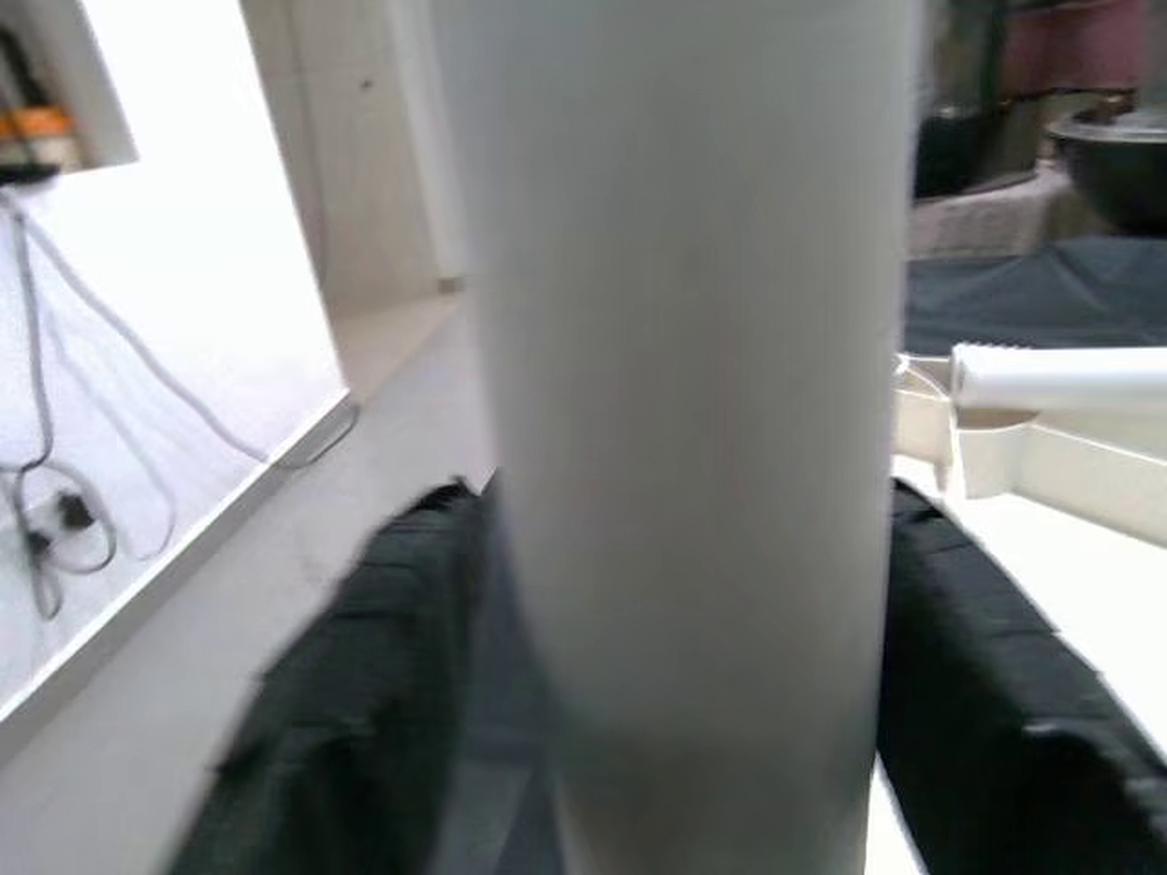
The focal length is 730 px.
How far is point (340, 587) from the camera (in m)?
0.07
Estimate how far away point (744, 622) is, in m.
0.07
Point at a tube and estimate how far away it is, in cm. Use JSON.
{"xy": [682, 418], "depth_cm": 6.0}
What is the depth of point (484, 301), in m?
0.06
